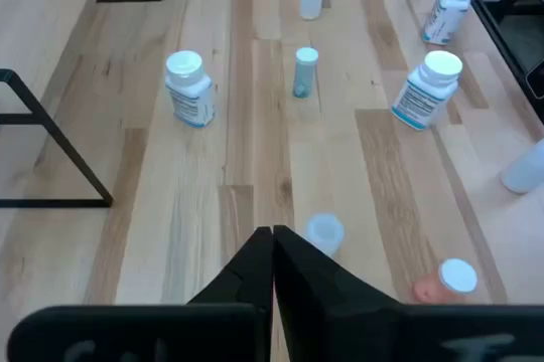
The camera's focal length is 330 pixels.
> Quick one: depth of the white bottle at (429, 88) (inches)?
14.0
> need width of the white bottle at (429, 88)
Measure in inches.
2.0
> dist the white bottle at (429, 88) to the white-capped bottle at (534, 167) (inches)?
5.1
